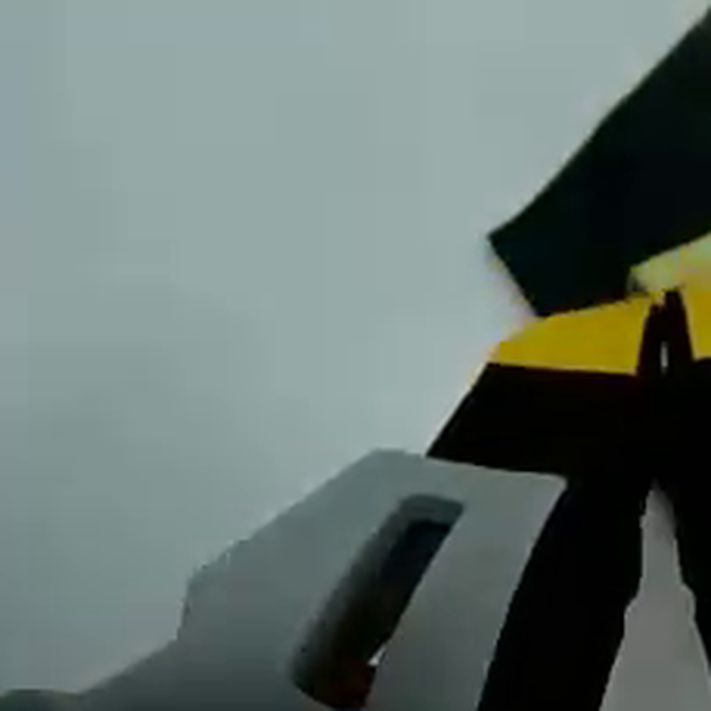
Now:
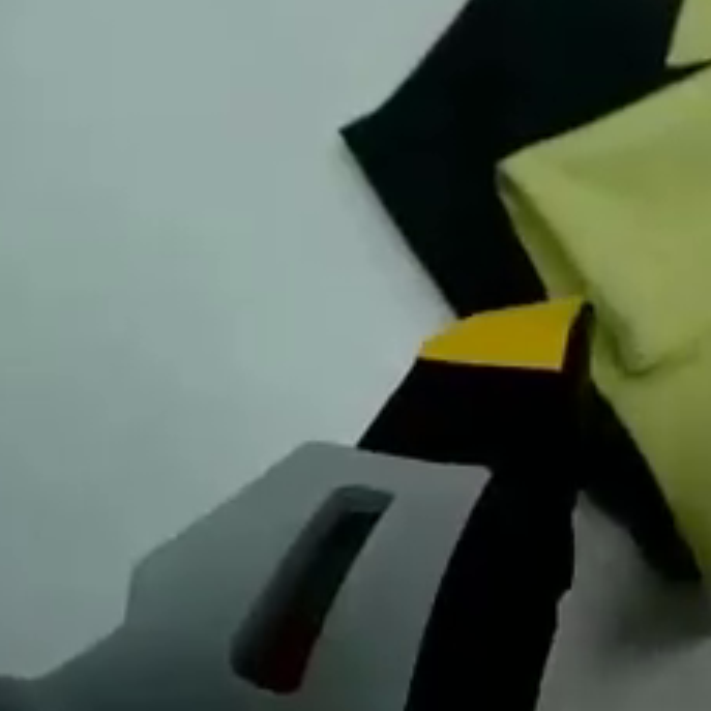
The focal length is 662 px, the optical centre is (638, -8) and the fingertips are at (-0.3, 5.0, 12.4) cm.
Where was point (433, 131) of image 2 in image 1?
[571, 239]
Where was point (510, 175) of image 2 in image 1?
[640, 280]
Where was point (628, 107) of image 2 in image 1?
out of view
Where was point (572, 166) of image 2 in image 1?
[695, 274]
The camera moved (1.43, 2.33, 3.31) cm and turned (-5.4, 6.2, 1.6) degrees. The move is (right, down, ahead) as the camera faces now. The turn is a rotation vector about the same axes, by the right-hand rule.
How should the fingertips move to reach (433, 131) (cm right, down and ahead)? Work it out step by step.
In image 1: (571, 239)
Lens distortion: too large to triangulate
Estimated depth ≈ 17.7 cm
Right of the camera ≈ -5.8 cm
Down from the camera ≈ 3.9 cm
Offset = (right, down, depth) − fingertips = (-5.8, 3.9, 17.7) − (-0.3, 5.0, 12.4) = (-5.5, -1.1, 5.3) cm
Between the fingers? no
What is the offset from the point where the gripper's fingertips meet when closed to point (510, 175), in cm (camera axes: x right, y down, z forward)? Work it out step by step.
In image 1: (640, 280)
Lens distortion: too large to triangulate
Estimated depth ≈ 15.6 cm
Right of the camera ≈ -3.1 cm
Down from the camera ≈ 4.5 cm
Offset = (right, down, depth) − fingertips = (-3.1, 4.5, 15.6) − (-0.3, 5.0, 12.4) = (-2.8, -0.5, 3.2) cm
Between the fingers? no
